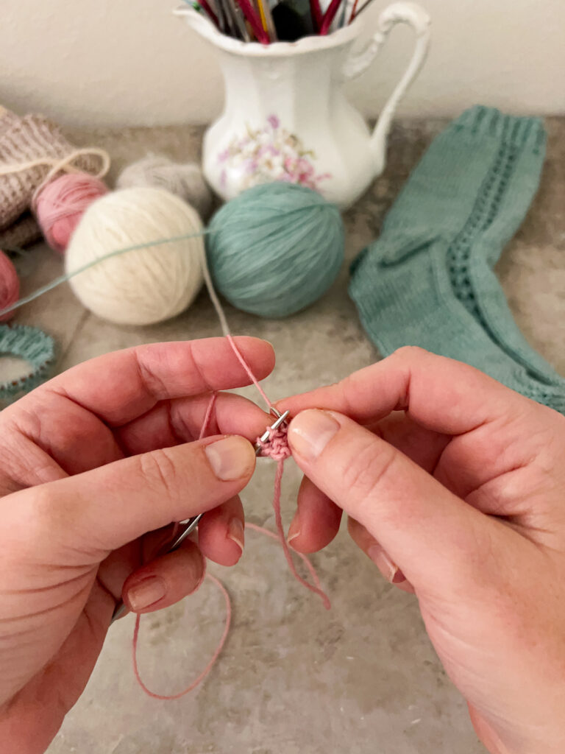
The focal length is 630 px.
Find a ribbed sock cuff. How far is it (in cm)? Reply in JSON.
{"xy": [501, 127], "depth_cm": 47.3}
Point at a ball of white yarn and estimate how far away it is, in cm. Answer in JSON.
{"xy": [143, 268], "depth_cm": 37.6}
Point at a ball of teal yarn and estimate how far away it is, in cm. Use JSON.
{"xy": [276, 249], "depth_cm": 38.0}
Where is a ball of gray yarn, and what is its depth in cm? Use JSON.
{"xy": [169, 180], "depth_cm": 42.5}
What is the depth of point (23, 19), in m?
0.42
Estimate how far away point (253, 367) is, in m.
0.30
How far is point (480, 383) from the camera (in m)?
0.28
